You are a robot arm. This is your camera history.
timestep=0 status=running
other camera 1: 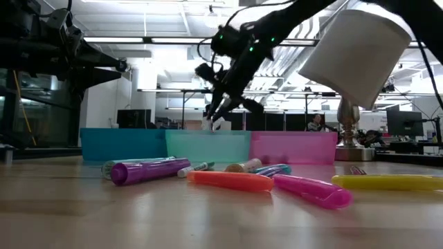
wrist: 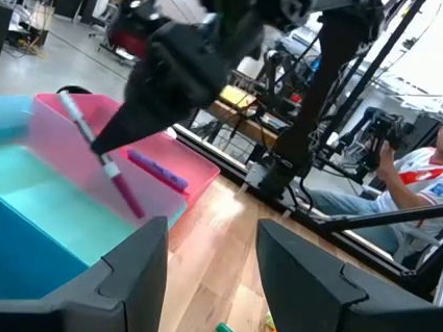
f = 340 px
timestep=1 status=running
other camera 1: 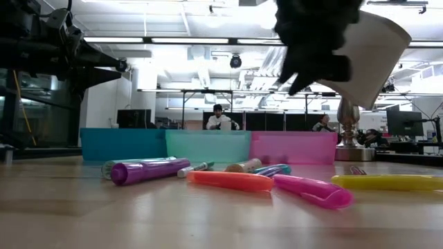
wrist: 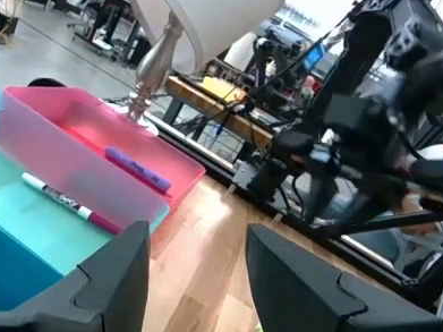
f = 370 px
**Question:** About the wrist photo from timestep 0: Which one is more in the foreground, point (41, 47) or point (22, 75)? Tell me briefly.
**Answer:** That would be point (22, 75).

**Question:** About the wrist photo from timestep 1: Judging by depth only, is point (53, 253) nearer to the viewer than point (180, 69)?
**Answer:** Yep

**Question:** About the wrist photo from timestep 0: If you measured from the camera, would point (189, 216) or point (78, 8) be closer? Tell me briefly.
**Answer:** Point (189, 216) is closest.

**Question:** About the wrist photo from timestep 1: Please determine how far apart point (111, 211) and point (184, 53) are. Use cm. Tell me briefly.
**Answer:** Looks like 36.4 cm.

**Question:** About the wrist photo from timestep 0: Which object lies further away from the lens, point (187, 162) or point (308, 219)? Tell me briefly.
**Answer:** Point (308, 219) is more distant.

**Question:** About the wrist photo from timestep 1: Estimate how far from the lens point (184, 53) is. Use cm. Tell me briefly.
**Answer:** Its depth is about 65.7 cm.

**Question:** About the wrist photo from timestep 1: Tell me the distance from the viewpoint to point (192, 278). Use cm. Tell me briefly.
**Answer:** Around 41.5 cm.

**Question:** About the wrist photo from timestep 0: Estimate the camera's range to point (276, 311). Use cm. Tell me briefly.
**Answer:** 9.0 cm, roughly.

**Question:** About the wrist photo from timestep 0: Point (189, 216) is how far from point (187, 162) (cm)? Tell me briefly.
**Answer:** approx 10.6 cm

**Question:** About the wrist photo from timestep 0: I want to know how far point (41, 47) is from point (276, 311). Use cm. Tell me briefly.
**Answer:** About 487.3 cm apart.

